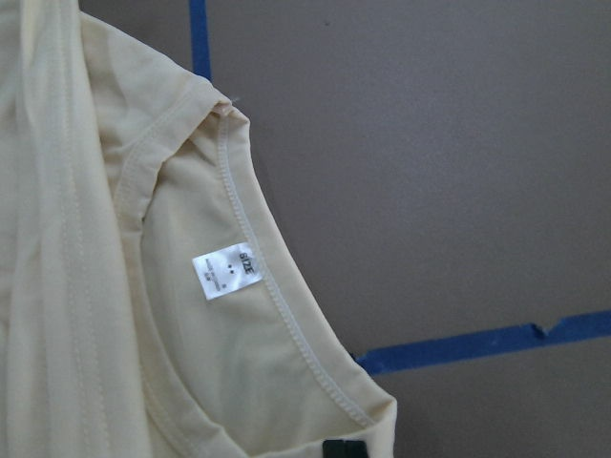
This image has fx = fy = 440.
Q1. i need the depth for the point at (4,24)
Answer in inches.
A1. 10.4in

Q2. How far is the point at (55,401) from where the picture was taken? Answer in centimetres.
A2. 17.5cm

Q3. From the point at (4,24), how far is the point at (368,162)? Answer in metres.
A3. 0.235m

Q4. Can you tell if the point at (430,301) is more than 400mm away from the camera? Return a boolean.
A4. false

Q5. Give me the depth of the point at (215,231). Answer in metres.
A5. 0.206m

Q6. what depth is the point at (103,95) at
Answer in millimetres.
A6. 250mm

